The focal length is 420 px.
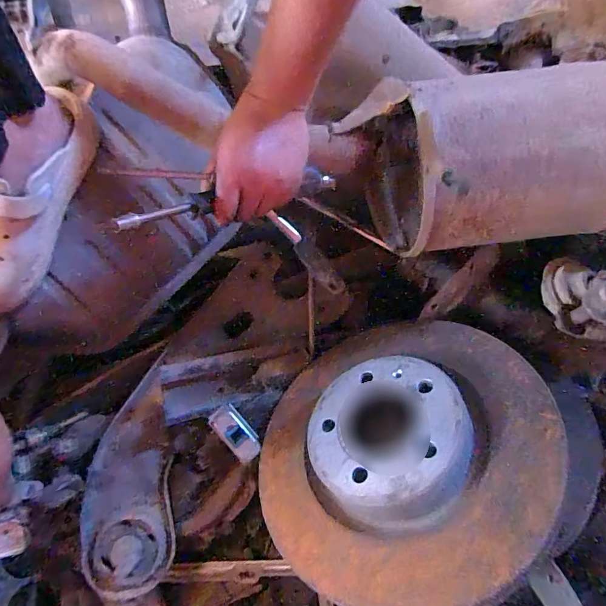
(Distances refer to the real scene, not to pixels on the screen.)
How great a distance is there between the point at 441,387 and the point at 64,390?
506 millimetres

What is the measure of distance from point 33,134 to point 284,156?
0.843ft

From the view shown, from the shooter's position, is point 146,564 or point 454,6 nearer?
point 146,564

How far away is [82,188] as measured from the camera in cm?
48.2

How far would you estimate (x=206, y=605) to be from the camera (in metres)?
0.564

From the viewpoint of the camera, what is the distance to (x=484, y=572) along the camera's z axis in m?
0.310

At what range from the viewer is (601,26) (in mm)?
1188

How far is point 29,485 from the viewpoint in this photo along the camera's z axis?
18.46 inches

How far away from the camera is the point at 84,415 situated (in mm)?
580

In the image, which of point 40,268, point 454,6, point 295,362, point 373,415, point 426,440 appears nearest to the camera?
point 426,440

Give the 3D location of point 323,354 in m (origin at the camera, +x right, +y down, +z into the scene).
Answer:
(0.028, 0.068, 0.554)

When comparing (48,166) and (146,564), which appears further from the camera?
(146,564)

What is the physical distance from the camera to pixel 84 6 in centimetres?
116.3

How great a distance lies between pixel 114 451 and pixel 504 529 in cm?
44.6

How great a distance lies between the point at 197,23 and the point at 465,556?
1335mm

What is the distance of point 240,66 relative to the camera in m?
0.539

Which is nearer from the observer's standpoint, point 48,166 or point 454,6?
point 48,166

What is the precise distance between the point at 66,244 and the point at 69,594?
0.467m

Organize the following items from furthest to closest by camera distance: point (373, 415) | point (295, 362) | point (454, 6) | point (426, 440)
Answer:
point (454, 6) > point (295, 362) > point (373, 415) > point (426, 440)

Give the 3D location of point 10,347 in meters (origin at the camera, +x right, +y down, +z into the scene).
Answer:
(-0.355, 0.054, 0.504)

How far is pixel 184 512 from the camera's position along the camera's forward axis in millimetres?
524

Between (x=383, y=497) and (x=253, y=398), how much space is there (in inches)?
8.64

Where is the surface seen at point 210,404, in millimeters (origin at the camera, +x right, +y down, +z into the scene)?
(-116, 127, 522)
